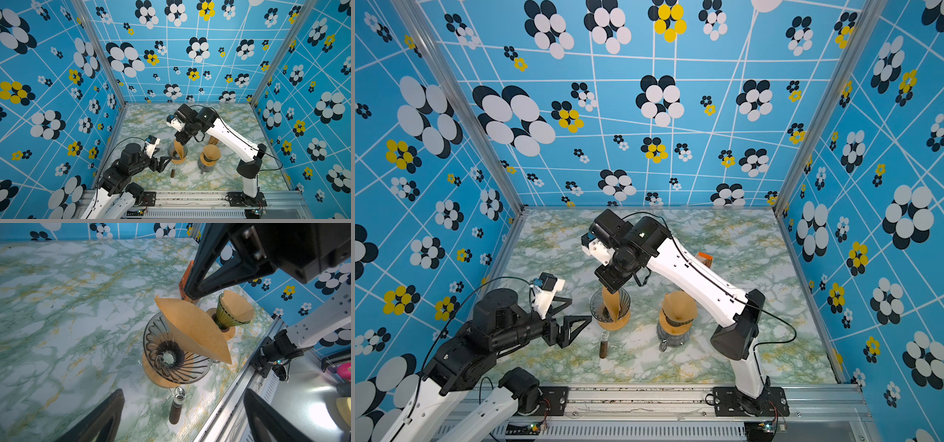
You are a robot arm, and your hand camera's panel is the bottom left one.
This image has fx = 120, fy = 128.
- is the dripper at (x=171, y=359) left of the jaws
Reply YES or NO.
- YES.
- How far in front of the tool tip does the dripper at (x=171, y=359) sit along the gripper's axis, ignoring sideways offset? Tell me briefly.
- Roughly 12.6 cm ahead of the tips.
